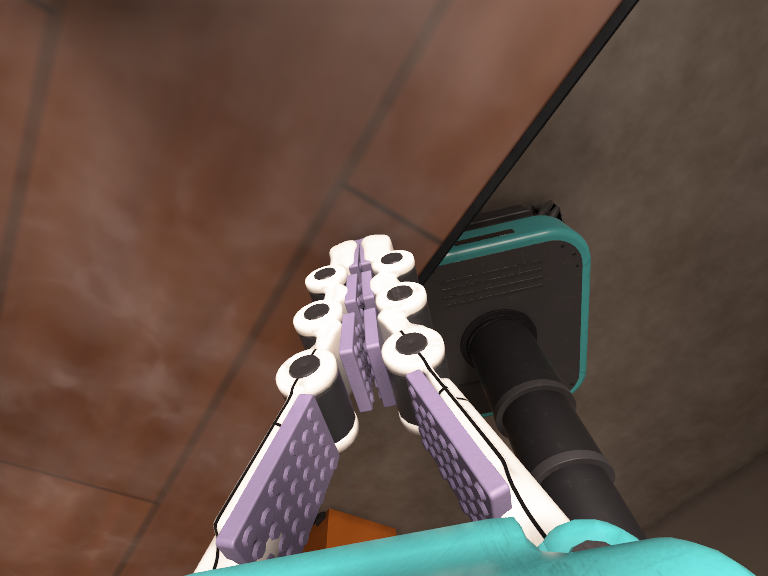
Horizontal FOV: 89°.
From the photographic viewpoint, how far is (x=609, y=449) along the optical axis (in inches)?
63.75

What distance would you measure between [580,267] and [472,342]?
1.005ft

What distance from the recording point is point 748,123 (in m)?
1.007

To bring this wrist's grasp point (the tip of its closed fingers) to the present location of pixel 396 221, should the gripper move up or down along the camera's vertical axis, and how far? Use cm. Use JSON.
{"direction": "up", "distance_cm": 2.5}

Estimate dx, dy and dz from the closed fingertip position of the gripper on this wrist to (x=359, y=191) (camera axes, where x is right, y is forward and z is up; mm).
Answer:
(-3, 3, 35)

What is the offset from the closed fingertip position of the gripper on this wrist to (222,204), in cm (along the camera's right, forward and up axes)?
(-5.6, 0.2, 3.0)

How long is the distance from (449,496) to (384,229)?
183.9 centimetres

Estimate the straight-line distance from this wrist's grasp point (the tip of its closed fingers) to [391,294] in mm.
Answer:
39

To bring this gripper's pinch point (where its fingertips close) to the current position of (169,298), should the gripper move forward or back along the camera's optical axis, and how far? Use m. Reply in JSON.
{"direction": "forward", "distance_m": 0.021}

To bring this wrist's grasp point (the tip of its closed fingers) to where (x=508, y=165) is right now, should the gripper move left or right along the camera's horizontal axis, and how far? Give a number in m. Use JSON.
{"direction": "right", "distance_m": 0.066}

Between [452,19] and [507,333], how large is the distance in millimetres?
841

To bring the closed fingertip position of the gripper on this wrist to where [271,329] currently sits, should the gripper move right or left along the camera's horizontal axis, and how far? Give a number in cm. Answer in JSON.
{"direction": "left", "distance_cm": 4.5}

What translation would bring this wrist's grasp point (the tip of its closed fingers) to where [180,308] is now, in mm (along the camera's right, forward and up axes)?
(-84, 24, -12)

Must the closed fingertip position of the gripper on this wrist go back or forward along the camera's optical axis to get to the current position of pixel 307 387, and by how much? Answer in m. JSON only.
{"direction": "back", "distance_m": 0.062}

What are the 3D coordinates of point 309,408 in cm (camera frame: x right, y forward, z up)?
(-1.6, 8.4, -2.6)

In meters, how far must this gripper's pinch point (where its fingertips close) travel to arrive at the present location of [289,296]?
0.043

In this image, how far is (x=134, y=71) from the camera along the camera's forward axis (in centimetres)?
12.9

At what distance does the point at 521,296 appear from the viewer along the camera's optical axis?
37.12 inches

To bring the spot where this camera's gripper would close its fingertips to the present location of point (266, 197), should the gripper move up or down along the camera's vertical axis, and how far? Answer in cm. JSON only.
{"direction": "up", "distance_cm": 3.3}

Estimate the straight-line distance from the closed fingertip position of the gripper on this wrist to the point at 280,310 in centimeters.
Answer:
5.0
